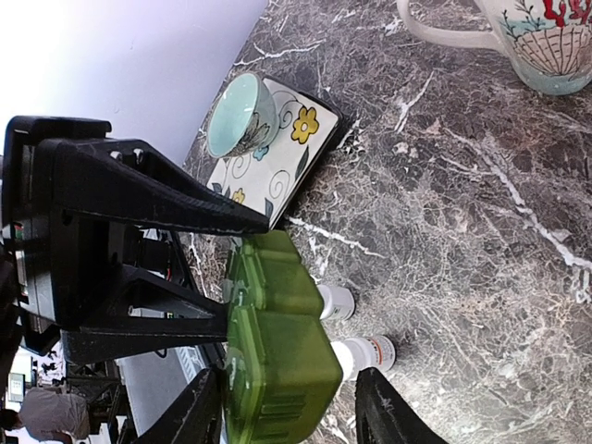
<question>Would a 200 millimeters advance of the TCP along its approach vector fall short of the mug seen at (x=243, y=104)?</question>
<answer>Yes</answer>
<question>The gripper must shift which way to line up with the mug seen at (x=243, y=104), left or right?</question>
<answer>In this image, the mug seen at (x=243, y=104) sits on the gripper's left.</answer>
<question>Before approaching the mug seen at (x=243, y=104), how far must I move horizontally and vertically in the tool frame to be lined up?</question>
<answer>The sideways and vertical offset from the gripper's axis to the mug seen at (x=243, y=104) is 61 millimeters to the left and 57 millimeters up.</answer>
